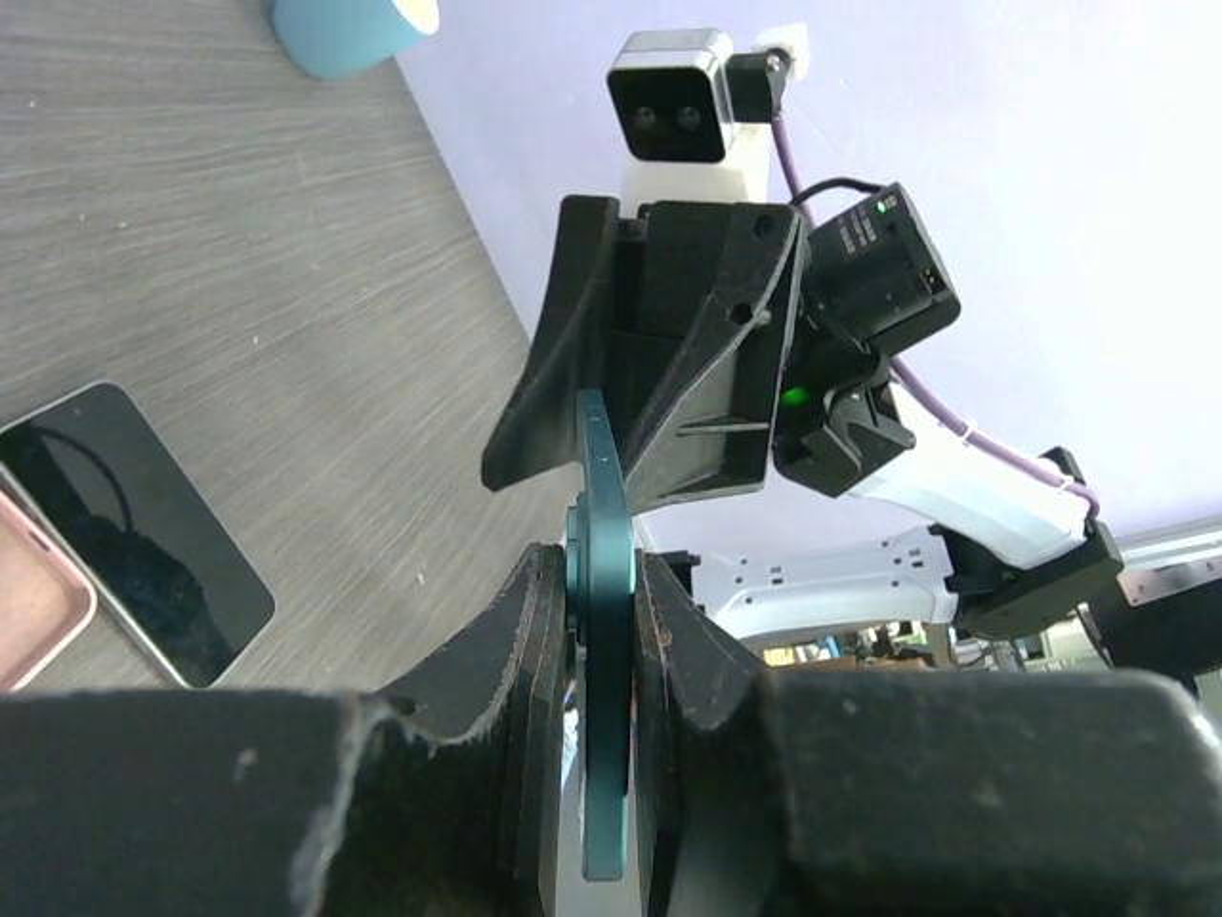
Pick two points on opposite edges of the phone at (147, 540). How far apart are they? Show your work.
Real size ~ 14.5 cm
Edges: (46, 407), (236, 656)
Size in the image = sqrt((236 - 46)**2 + (656 - 407)**2) = 313 px
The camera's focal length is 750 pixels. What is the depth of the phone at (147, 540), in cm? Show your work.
Depth = focal length * real size / size in the image = 750 * 14.5 / 313 = 34.7 cm
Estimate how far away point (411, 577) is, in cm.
52.5
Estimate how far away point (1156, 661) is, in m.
0.864
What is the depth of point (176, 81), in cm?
46.0
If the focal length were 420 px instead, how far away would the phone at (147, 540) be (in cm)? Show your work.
Depth = focal length * real size / size in the image = 420 * 14.5 / 313 = 19.5 cm
